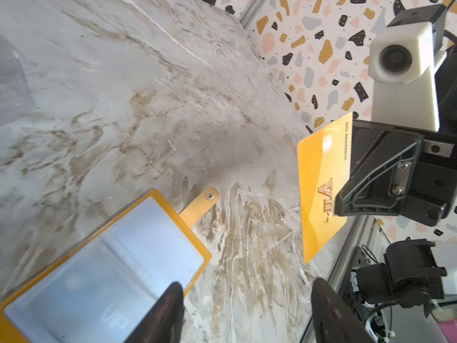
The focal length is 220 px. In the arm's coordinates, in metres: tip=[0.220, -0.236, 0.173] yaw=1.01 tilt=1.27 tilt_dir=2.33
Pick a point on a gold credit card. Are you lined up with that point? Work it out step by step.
Gold credit card: pixel (325, 147)
Where the gripper would land if lowered vertically: (123, 337)
Gap right in the image ≈ 0.028 m
Gap up in the image ≈ 0.070 m
Image right, in the arm's axes = (cos(yaw), sin(yaw)) = (cos(1.01), sin(1.01)) = (0.532, 0.847)
Image up, in the arm's axes = (-sin(yaw), cos(yaw)) = (-0.847, 0.532)
Move = gap right × image right + gap up × image up = 0.028 × (0.532, 0.847) + 0.070 × (-0.847, 0.532) = (-0.044, 0.061) m
Goal = tip + move = (0.220, -0.236) + (-0.044, 0.061) = (0.176, -0.175) m
Length of the move = √((-0.044)² + 0.061²) = 0.075 m
Lined up (within 0.02 m)? 0.075 ≥ 0.02, so no
